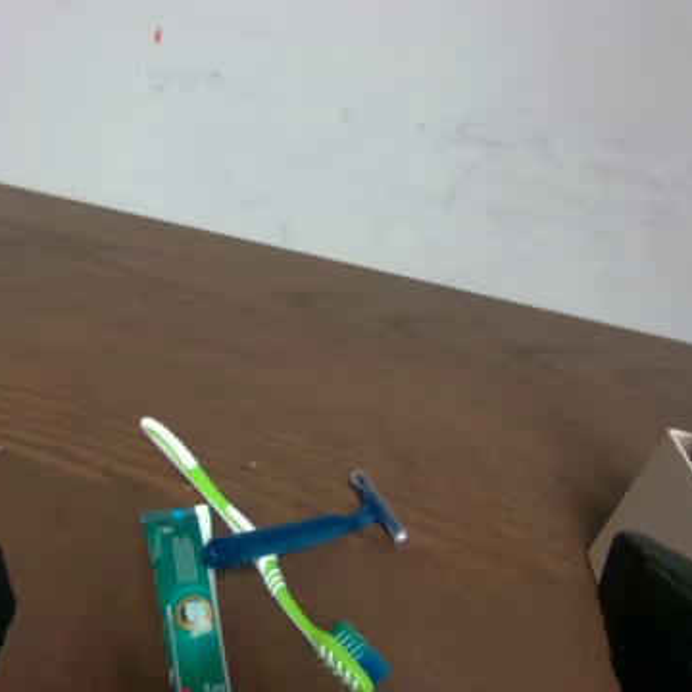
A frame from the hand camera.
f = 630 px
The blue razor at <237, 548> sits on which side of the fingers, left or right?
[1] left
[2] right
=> 1
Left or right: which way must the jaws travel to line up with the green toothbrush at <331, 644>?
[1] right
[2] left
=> 1
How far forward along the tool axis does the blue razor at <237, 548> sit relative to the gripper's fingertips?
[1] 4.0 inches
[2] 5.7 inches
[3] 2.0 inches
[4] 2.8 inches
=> 2
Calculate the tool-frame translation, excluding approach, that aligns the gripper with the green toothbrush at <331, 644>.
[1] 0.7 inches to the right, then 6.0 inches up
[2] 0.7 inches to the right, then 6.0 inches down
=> 2
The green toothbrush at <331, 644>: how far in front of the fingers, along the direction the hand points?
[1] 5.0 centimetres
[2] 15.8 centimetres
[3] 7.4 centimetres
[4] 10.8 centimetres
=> 4
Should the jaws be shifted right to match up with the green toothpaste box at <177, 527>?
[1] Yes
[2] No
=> 2
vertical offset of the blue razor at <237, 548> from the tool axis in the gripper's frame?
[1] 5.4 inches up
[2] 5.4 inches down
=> 2
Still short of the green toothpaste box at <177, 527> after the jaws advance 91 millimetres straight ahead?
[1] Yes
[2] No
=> 1
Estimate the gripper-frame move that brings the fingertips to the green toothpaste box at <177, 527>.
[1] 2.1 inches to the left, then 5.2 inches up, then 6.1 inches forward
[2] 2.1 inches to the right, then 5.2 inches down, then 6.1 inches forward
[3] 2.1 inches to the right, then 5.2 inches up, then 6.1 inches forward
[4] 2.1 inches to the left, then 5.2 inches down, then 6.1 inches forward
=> 4
